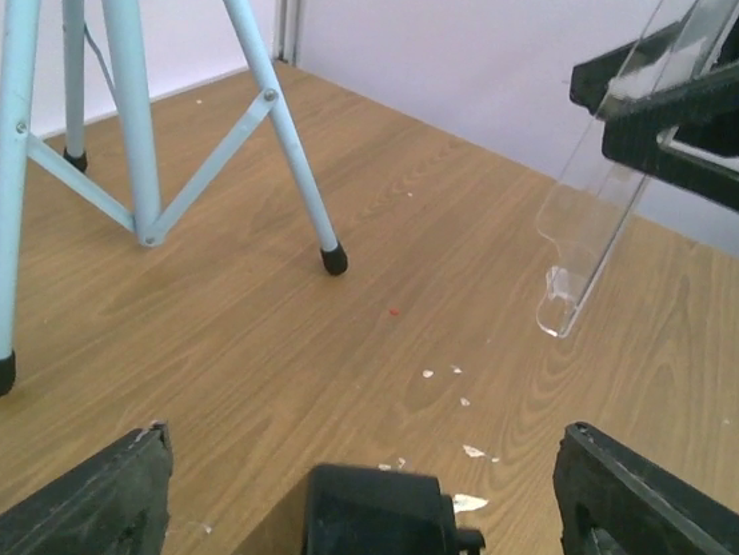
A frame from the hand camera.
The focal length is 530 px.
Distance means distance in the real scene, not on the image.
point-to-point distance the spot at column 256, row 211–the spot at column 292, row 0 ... 16.4 inches.
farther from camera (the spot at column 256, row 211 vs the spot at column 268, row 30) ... The spot at column 268, row 30.
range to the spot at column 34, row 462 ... 10.9 inches.
